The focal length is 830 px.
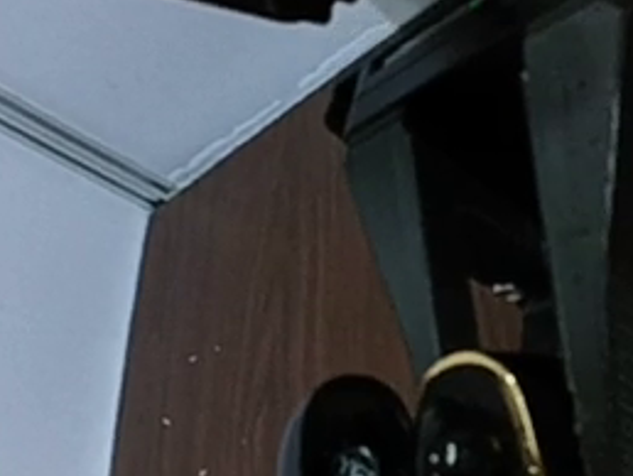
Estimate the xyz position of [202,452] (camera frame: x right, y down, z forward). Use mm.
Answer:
(-92, 167, 631)

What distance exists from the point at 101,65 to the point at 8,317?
0.865ft

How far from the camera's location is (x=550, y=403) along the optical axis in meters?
0.108

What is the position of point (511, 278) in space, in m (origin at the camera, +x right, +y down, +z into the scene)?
(0.039, 0.008, 0.161)

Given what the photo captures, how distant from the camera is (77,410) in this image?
30.48 inches

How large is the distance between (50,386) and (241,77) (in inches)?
13.92

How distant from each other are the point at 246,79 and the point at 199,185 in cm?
11.6

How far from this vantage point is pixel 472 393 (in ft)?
0.365

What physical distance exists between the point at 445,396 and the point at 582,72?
0.169 feet

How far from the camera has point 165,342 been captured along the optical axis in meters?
0.754

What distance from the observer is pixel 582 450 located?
10.6cm

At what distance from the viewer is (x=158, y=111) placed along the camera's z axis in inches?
33.66

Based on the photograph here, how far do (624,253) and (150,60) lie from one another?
737 millimetres

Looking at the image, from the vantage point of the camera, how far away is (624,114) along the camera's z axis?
0.365 feet

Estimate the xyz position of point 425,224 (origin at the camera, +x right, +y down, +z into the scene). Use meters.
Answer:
(0.019, -0.002, 0.142)

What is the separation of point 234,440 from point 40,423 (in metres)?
0.245

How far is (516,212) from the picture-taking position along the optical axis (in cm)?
15.8

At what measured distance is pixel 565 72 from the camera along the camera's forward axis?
11.8cm
